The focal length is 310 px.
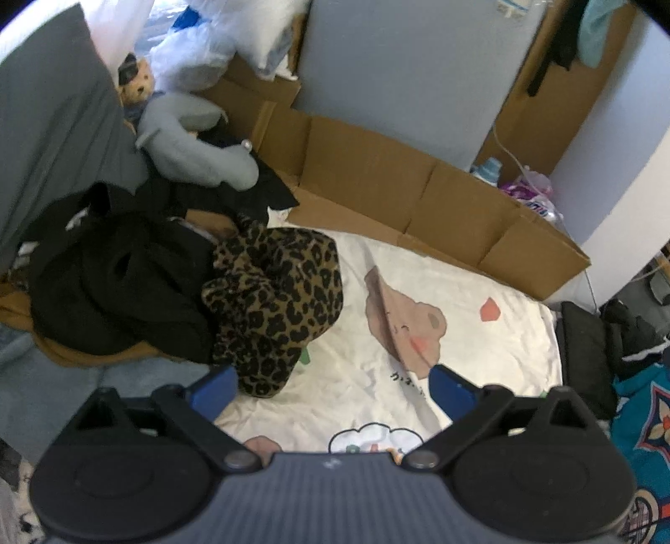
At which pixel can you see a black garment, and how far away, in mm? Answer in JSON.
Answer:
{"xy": [122, 289], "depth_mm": 307}

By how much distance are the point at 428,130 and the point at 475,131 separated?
102 mm

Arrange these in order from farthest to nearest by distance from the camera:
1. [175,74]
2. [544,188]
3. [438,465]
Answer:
1. [544,188]
2. [175,74]
3. [438,465]

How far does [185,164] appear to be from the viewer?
47.2 centimetres

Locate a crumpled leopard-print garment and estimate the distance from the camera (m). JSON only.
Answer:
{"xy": [277, 306], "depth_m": 0.355}

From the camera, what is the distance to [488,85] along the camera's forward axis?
456 millimetres

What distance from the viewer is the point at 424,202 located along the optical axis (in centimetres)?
65.5

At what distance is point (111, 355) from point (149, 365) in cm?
5.4

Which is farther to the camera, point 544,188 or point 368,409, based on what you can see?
point 544,188

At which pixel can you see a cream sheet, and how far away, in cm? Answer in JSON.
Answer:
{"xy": [469, 347], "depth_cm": 55.9}

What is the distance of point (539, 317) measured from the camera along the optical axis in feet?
2.141

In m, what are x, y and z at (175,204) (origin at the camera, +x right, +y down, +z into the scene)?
(-0.283, -0.155, 0.483)

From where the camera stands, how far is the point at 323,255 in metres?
0.427

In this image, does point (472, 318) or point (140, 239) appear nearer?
point (140, 239)

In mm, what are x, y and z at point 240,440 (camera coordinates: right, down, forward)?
(-131, 207, 382)

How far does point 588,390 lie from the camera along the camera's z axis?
0.518 metres

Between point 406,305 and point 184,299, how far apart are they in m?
0.390

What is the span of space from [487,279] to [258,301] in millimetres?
567

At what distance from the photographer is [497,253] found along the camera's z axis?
25.56 inches

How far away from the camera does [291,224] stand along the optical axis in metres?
0.635
